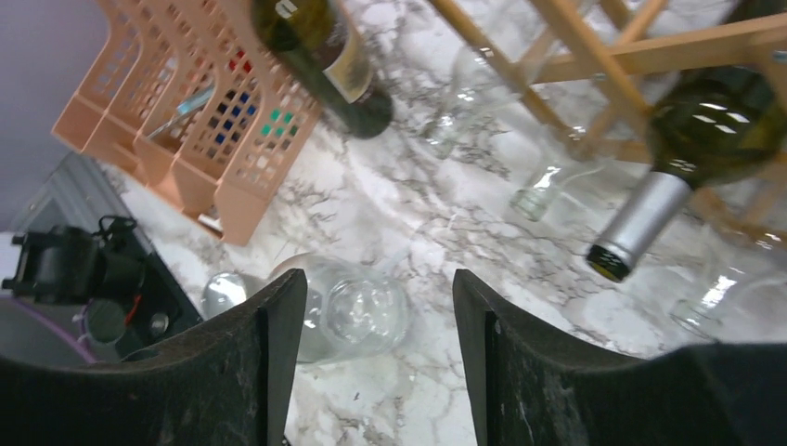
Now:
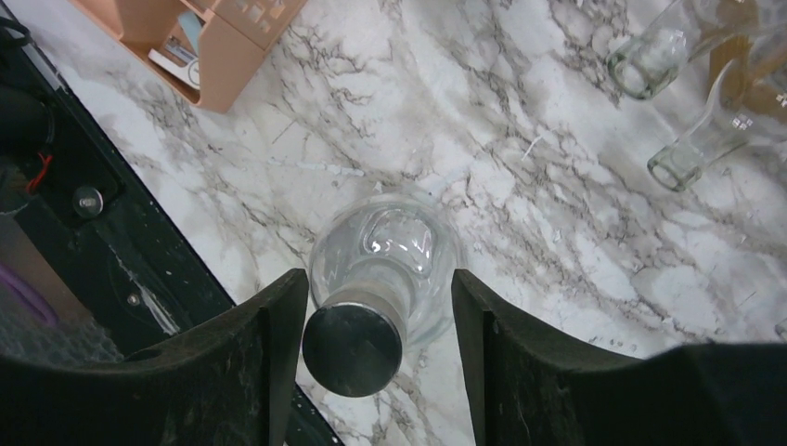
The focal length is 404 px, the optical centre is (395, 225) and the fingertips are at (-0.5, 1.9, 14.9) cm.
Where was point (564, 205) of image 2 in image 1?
[487, 260]
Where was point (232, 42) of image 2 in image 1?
[238, 197]
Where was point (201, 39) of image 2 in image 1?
[216, 197]
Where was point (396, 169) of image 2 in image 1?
[357, 260]
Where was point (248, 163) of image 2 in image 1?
[259, 276]
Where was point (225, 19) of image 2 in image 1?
[231, 183]
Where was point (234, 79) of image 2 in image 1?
[246, 221]
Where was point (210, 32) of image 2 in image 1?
[221, 192]
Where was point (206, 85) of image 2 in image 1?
[226, 226]
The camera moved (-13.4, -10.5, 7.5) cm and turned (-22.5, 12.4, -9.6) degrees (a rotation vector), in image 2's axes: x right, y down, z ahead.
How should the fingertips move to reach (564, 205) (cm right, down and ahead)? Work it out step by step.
In image 1: (487, 260)
Lens distortion: small
Without the rotation = (487, 260) rotated by (22.5, -12.4, 9.6) degrees = (406, 107)
Shift in x = 406 − 564 = -158 px
Pixels from centre = 406 − 395 = 11 px
Depth = (focal length × move right − pixels from centre × move ahead) / shift = (404 × (-13.4) − 11 × 7.5) / (-158) = (-5413.6 − 82.5) / (-158) = -5496.1 / (-158) = 34.8 cm
Right of the camera = (x − centre x) × depth / focal length = (564 − 395) × 34.8 / 404 = 14.6 cm
Down from the camera = (y − centre y) × depth / focal length = (205 − 225) × 34.8 / 404 = -1.7 cm
Offset = (right, down, depth) − fingertips = (14.6, -1.7, 34.8) − (-0.5, 1.9, 14.9) = (15.1, -3.6, 19.9) cm
Between the fingers? no
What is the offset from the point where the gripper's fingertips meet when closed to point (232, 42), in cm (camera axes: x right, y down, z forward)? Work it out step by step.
In image 1: (238, 197)
Lens distortion: small
Without the rotation = (238, 197) rotated by (22.5, -12.4, 9.6) degrees = (118, -36)
Shift in x = 118 − 232 = -114 px
Pixels from centre = 118 − 395 = -277 px
Depth = (focal length × move right − pixels from centre × move ahead) / shift = (404 × (-13.4) − (-277) × 7.5) / (-114) = (-5413.6 − (-2077.5)) / (-114) = -3336.1 / (-114) = 29.3 cm
Right of the camera ≈ -11.9 cm
Down from the camera ≈ -13.4 cm
Offset = (right, down, depth) − fingertips = (-11.9, -13.4, 29.3) − (-0.5, 1.9, 14.9) = (-11.4, -15.3, 14.4) cm
Between the fingers? no
